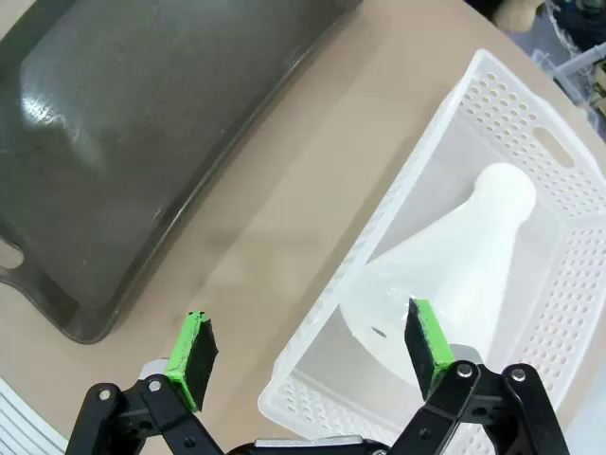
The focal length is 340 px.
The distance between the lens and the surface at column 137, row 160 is 0.24 m.
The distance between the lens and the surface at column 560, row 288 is 0.26 m.
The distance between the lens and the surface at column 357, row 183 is 0.26 m.
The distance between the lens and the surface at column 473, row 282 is 0.19 m.
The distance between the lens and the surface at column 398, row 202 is 0.19 m.
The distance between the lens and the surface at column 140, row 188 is 0.24 m.
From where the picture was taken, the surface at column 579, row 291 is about 0.24 m away.
